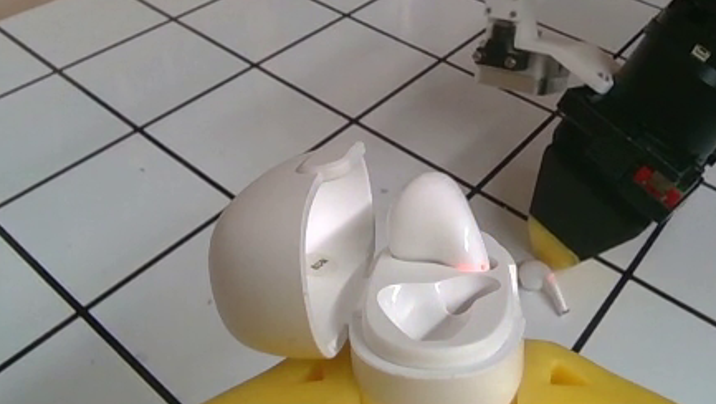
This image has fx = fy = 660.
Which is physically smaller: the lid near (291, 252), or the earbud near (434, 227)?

earbud

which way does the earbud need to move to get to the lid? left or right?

left

